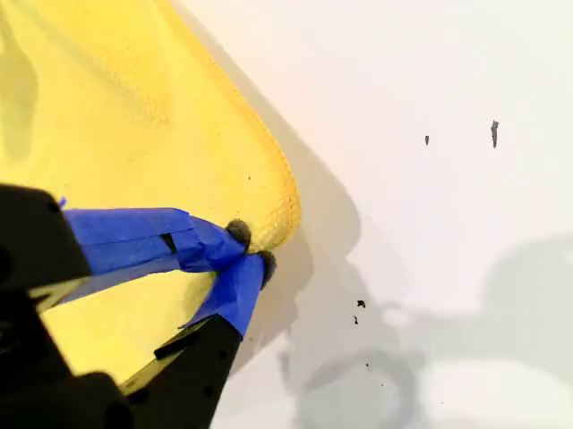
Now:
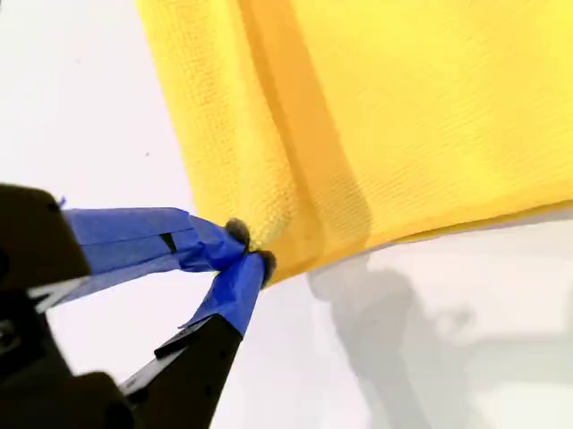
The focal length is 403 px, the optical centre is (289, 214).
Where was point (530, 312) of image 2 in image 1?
out of view
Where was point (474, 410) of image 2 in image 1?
out of view
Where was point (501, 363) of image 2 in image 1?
out of view
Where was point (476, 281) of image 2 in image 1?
out of view
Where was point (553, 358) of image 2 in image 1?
out of view
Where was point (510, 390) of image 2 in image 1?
out of view
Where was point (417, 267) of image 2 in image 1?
out of view
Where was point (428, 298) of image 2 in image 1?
out of view
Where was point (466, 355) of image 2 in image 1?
out of view
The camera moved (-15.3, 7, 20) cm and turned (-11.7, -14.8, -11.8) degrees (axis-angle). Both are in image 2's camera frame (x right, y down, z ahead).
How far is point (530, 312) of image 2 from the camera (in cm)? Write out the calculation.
Match in image 1: out of view, so can't triangulate
Depth: about 13.2 cm
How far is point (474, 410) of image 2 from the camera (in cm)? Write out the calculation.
Match in image 1: out of view, so can't triangulate
Depth: about 15.0 cm
